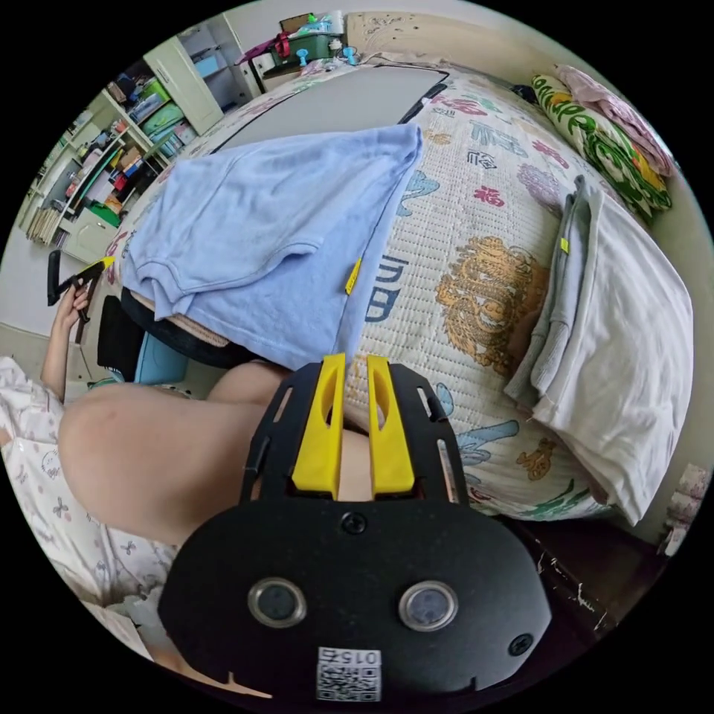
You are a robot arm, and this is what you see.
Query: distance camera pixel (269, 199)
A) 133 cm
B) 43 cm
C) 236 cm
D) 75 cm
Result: B
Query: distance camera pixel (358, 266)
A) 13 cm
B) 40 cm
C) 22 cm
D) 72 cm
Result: B
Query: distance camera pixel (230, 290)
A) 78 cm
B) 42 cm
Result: B
